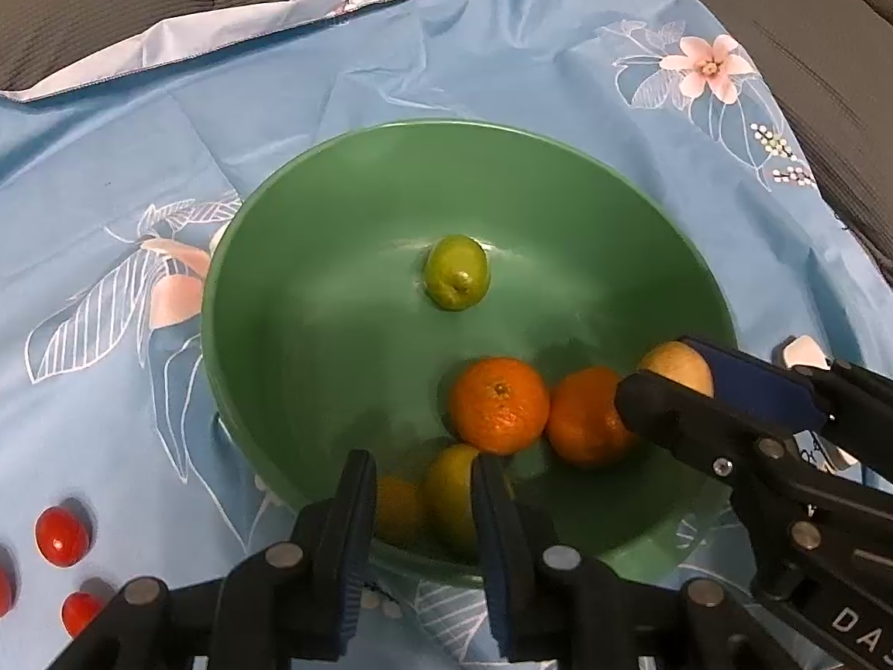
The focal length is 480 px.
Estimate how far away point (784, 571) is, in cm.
6.0
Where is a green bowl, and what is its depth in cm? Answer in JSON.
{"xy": [311, 343], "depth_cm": 21.7}
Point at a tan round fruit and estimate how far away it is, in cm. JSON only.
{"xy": [679, 366], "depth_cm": 12.6}
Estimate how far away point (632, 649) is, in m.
0.05
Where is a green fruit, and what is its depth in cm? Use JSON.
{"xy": [457, 270], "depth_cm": 22.7}
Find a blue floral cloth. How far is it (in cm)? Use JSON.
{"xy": [78, 189], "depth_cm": 27.6}
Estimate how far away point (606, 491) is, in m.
0.18
